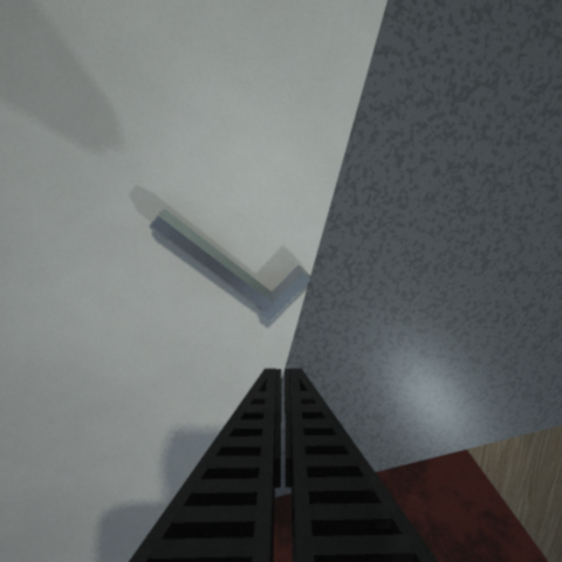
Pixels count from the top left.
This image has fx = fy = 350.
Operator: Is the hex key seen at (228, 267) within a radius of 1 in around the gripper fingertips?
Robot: Nope.
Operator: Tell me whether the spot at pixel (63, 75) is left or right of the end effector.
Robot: Left.
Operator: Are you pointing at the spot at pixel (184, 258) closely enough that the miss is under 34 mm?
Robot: Nope.
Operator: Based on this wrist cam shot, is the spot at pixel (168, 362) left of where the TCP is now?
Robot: Yep.
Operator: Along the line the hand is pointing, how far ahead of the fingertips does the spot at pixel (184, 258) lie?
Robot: 5.1 cm.
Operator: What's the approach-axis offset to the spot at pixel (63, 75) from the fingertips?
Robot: 4.9 cm.
